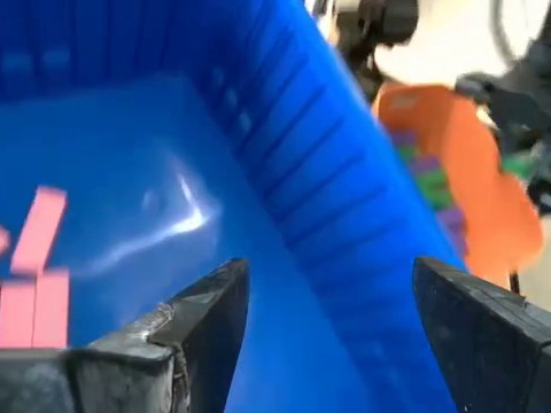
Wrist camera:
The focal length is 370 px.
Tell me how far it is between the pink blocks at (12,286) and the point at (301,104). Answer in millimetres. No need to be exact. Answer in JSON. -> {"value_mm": 294}
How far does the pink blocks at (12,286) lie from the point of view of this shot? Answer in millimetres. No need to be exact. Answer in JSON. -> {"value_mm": 329}
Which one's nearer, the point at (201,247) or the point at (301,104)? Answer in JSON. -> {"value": "point at (301,104)"}
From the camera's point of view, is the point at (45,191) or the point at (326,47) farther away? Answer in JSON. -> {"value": "point at (45,191)"}
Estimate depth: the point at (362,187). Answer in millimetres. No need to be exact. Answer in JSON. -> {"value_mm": 313}
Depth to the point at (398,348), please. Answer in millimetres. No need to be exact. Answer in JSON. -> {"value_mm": 343}
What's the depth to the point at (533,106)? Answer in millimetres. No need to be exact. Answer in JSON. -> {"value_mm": 331}
